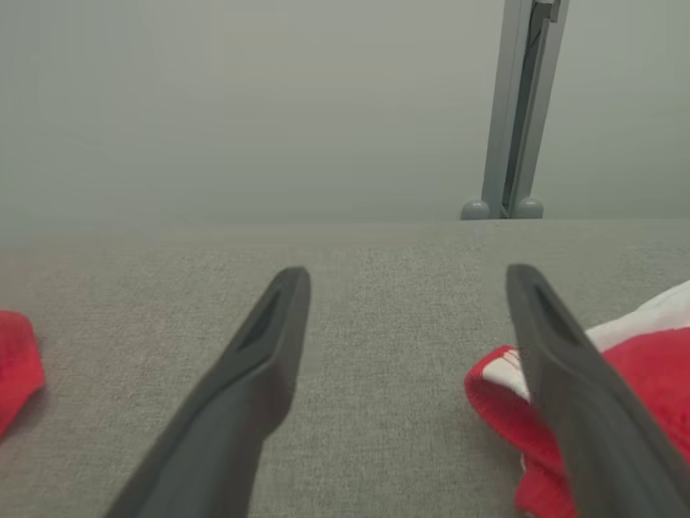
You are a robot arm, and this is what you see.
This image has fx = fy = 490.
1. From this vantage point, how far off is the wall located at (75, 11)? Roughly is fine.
22 inches
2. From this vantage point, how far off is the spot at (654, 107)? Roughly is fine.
22 inches
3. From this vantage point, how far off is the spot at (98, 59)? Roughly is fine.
23 inches
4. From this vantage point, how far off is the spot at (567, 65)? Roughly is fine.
22 inches
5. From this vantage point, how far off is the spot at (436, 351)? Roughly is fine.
10 inches
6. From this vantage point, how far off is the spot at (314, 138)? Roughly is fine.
25 inches
